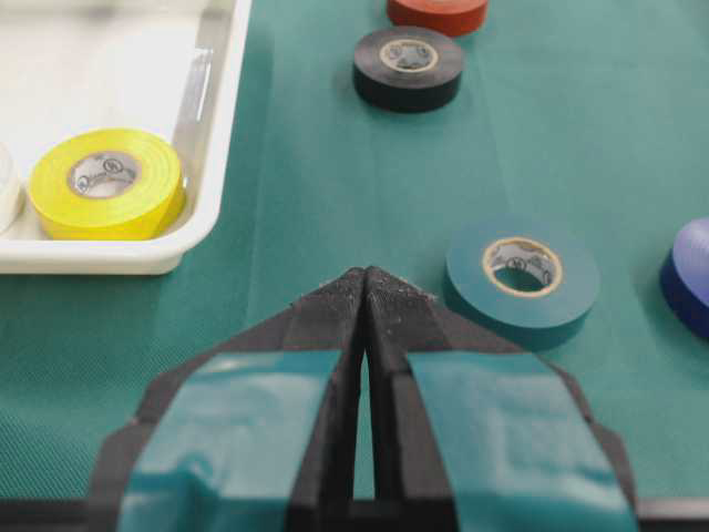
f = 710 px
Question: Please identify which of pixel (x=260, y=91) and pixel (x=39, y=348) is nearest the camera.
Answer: pixel (x=39, y=348)

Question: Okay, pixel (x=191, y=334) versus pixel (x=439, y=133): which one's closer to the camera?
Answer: pixel (x=191, y=334)

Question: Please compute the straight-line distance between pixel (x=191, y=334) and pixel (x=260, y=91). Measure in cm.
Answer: 18.7 centimeters

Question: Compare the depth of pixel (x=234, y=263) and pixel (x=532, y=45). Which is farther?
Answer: pixel (x=532, y=45)

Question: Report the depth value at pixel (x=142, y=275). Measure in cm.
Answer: 33.9 centimeters

